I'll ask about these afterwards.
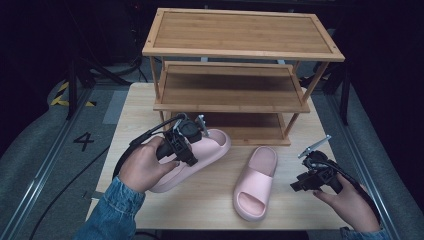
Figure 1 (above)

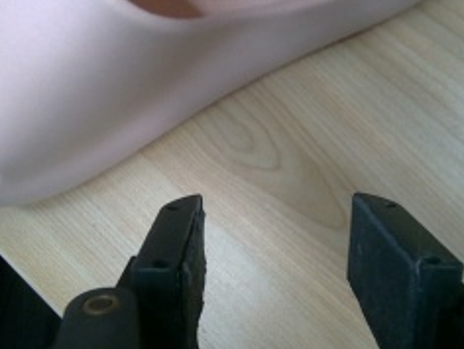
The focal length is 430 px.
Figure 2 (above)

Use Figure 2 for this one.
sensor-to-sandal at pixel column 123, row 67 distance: 12.1 centimetres.
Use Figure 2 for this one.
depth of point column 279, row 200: 17.5 centimetres.
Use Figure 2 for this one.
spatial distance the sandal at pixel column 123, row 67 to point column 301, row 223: 9.3 centimetres.
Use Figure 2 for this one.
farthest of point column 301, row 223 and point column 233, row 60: Point column 301, row 223.
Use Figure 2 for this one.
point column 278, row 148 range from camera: 17.6 centimetres.
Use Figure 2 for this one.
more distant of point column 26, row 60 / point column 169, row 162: Point column 169, row 162.
